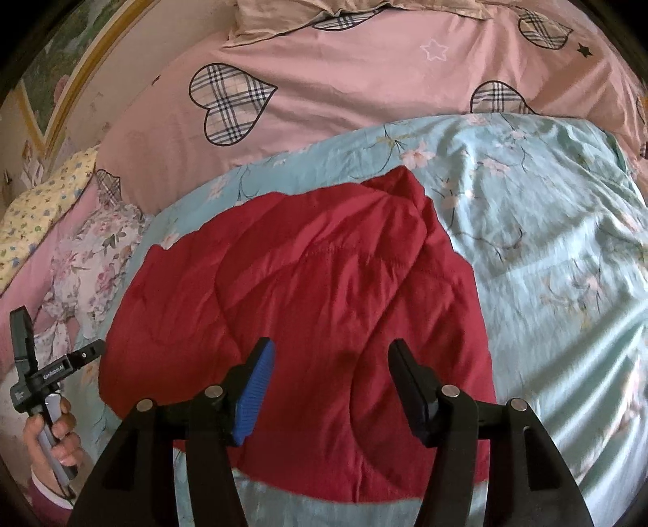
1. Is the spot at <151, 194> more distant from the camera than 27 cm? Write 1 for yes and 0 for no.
1
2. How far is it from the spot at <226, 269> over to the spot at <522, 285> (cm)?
Estimated: 29.1 cm.
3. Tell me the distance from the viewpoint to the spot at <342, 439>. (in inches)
I'd estimate 4.6 in.
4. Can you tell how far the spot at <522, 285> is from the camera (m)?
It's roughly 0.191 m from the lens.
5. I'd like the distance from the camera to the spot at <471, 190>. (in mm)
Somewhere near 292 mm.
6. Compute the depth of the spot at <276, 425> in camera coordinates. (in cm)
It's 12.9 cm away.
